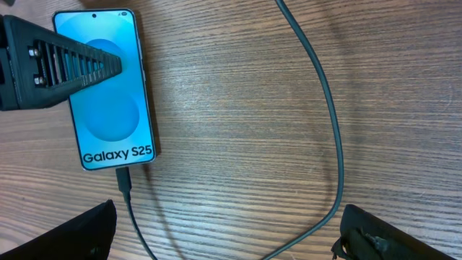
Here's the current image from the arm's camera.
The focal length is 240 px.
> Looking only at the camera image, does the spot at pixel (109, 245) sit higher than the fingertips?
No.
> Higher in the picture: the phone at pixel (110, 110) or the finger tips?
The phone at pixel (110, 110).
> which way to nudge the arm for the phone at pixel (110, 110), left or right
Left.
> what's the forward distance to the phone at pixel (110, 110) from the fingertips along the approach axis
5 inches.
